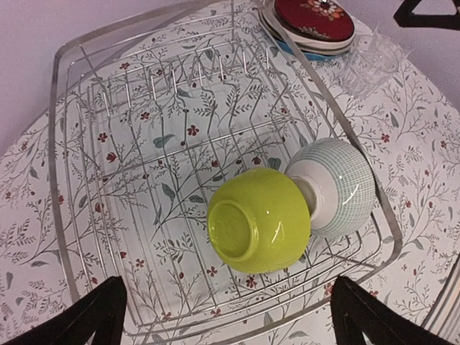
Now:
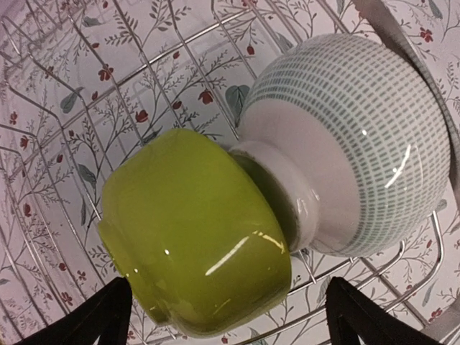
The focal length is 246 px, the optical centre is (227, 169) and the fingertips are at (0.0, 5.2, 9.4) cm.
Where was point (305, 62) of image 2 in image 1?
[320, 147]
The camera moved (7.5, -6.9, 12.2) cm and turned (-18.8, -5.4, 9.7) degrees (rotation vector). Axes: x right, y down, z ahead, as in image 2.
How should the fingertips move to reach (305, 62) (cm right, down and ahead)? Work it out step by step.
Match in image 1: (320, 147)
Lens distortion: too large to triangulate
Depth by eye ≈ 8.0 cm
Right of the camera ≈ 2.8 cm
Down from the camera ≈ -3.8 cm
From the fingertips = (right, down, depth) - fingertips = (2.8, -3.8, 8.0) - (0.0, 5.2, 9.4) = (2.8, -9.0, -1.4) cm
Is that point where the fingertips would close? no
